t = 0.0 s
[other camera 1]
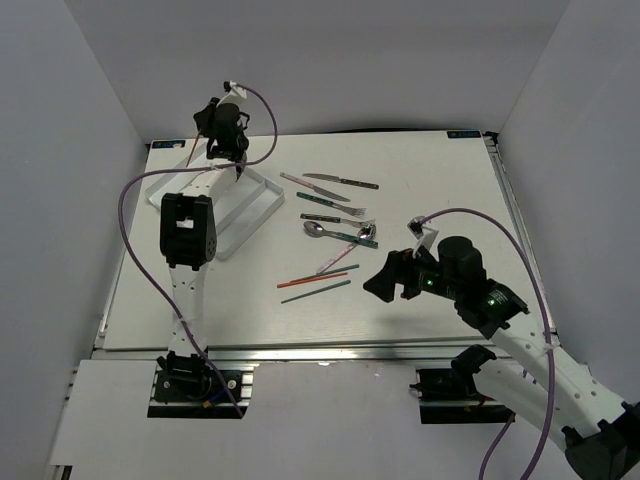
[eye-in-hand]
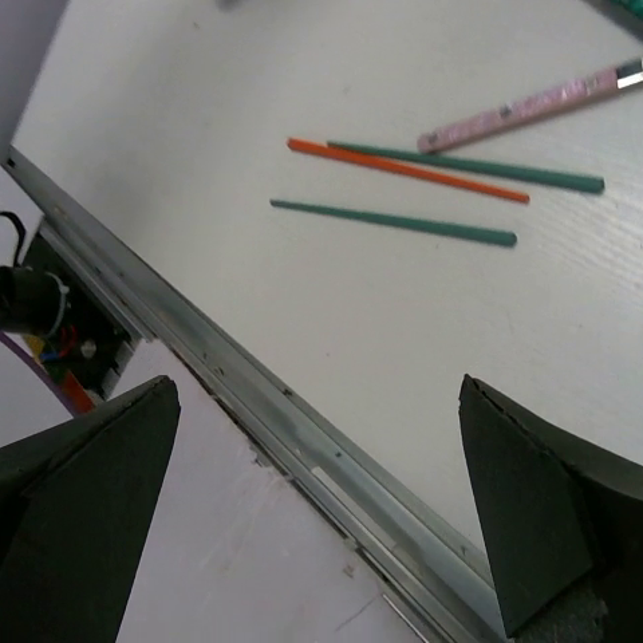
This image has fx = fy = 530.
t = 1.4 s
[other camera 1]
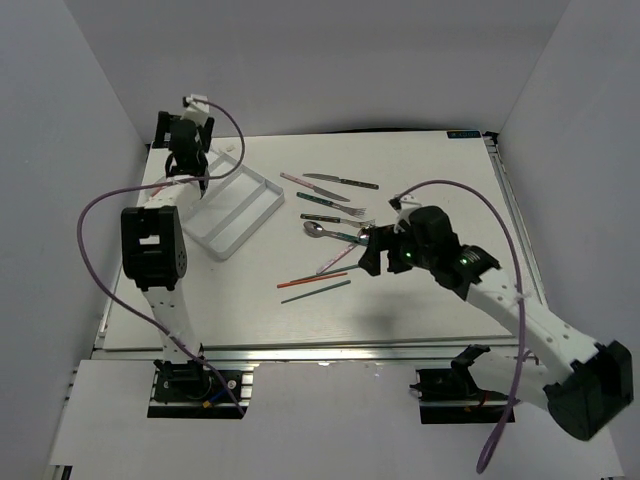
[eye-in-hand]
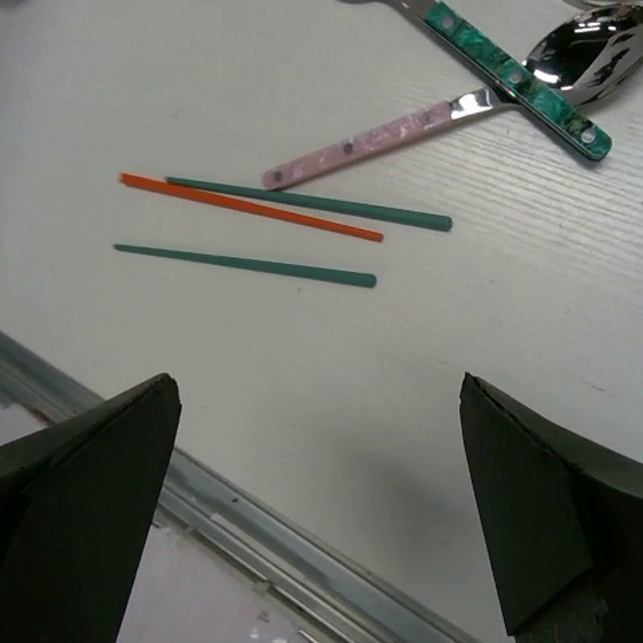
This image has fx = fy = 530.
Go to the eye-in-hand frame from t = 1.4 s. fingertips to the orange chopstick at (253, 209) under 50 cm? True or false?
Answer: True.
